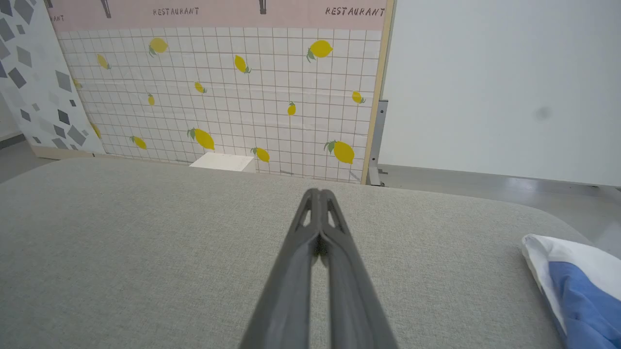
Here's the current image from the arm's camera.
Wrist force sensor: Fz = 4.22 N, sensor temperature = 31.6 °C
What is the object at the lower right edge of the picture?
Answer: It is a piece of blue and white fabric.
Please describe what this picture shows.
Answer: The picture shows a gripper extended over a grey, textured surface, with a decorated panel and a plain white panel behind it and some blue and white fabric to one side.
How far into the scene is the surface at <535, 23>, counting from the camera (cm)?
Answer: It's roughly 75.7 cm from the lens.
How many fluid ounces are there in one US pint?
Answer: There are 16 US fluid ounces in one US pint.
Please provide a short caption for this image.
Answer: Robot gripper above a grey tabletop
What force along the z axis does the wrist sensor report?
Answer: 4.22 N
